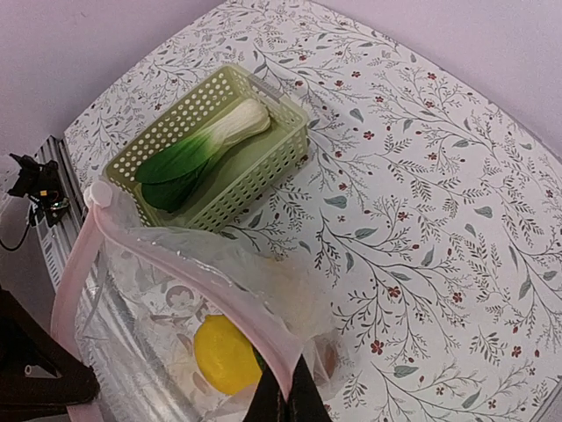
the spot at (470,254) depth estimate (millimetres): 356
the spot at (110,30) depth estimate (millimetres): 600
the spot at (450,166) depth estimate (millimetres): 407
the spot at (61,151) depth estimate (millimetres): 627
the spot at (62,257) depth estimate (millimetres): 495
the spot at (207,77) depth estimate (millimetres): 464
